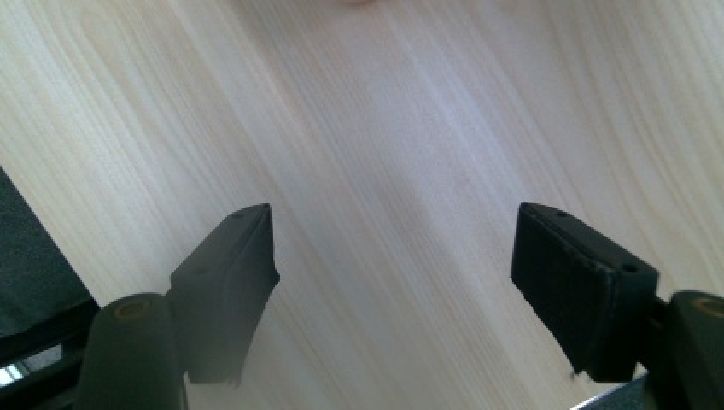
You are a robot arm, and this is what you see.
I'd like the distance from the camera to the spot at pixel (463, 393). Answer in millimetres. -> 192
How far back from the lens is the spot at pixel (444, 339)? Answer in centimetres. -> 18.7
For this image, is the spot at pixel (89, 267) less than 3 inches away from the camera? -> No
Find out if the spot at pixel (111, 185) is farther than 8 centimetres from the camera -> Yes
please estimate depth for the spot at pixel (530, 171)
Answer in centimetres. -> 17.4
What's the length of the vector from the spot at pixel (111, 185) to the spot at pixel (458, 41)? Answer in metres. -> 0.174
